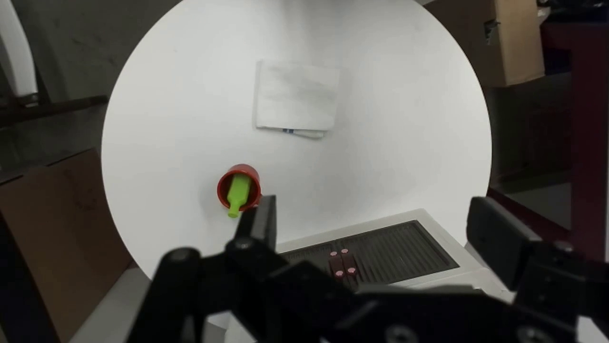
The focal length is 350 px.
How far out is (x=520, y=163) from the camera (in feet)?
5.32

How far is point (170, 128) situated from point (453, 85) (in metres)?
0.63

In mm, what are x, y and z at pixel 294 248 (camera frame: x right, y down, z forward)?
(-27, 181, 833)

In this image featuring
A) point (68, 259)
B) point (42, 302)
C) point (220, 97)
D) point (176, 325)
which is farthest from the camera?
point (68, 259)

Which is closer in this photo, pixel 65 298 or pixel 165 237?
pixel 165 237

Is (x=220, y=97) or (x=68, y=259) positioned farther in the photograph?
(x=68, y=259)

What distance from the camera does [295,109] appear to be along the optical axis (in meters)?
0.76

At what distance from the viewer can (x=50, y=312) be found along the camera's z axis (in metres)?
1.12

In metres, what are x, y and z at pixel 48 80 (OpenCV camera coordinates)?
(-0.992, -0.355, 1.348)

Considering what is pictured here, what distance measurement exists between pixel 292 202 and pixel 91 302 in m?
0.98

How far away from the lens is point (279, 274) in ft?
0.31

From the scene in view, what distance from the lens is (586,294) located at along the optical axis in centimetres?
11.4

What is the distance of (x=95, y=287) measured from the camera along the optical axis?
4.375 feet

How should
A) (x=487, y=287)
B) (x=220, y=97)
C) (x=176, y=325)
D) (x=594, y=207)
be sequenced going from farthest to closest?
(x=594, y=207), (x=220, y=97), (x=487, y=287), (x=176, y=325)

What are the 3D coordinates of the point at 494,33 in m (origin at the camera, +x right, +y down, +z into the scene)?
(0.557, -0.411, 1.031)

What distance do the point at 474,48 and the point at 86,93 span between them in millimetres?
1428

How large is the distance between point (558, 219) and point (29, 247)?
175.2 centimetres

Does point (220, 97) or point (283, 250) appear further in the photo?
point (283, 250)

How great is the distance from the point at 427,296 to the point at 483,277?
55.4cm

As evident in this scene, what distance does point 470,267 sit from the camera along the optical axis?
600mm

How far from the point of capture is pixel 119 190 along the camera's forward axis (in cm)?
81.0

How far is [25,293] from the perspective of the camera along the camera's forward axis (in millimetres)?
1086

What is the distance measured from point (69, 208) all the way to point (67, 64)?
55.3cm
